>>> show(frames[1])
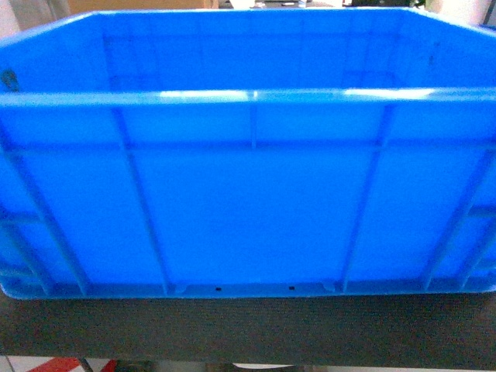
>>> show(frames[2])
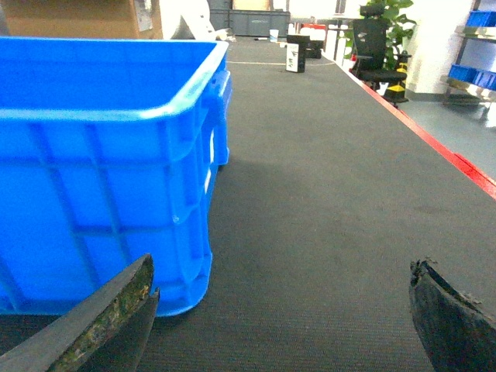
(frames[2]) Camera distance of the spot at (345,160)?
roughly 514 millimeters
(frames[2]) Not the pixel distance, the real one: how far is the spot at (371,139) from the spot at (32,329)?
roughly 580 millimeters
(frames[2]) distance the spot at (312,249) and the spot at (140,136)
roughly 219 millimeters
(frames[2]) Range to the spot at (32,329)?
roughly 230 millimeters
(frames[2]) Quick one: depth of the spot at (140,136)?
roughly 157 millimeters
